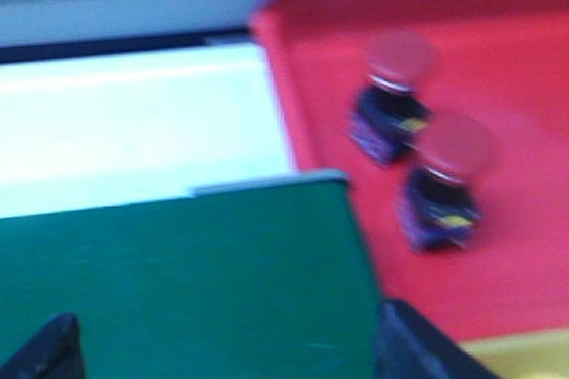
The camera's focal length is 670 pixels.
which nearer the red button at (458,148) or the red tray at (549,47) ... The red button
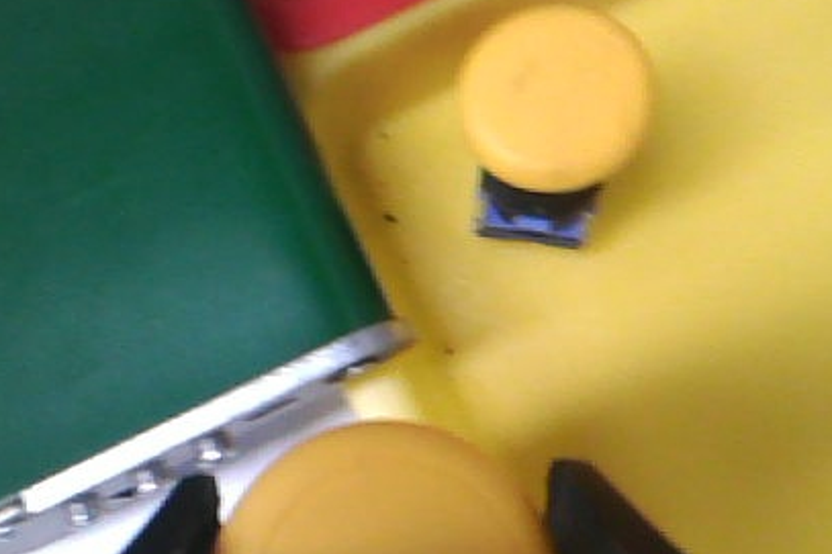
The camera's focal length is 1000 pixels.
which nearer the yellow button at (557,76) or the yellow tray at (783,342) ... The yellow button
